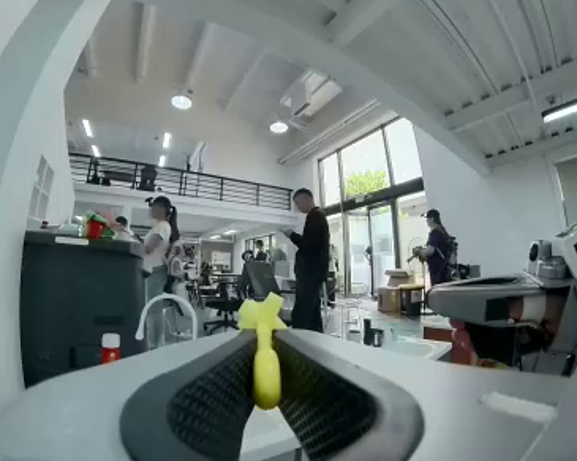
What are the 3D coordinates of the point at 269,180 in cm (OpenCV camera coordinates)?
(-57.2, -154.5, 724.5)

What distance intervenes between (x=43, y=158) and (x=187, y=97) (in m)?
4.116

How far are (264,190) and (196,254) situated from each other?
9.240 feet

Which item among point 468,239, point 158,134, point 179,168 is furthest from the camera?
point 179,168

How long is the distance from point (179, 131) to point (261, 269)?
4678 mm

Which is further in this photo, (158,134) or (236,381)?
(158,134)

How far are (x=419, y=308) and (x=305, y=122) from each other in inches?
214.49

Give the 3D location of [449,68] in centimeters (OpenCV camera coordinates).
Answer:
(149.2, -140.8, 168.9)

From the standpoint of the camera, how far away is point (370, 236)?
5911 millimetres

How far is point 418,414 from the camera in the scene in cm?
4.9

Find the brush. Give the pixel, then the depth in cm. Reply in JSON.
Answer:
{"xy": [263, 348], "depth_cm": 10.1}

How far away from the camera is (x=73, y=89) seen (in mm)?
3637

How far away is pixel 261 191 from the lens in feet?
23.406

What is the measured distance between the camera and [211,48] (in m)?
3.913

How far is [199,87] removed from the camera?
16.509 ft

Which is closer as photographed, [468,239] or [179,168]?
[468,239]

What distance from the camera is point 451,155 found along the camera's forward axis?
3890 mm

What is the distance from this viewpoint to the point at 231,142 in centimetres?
638.0
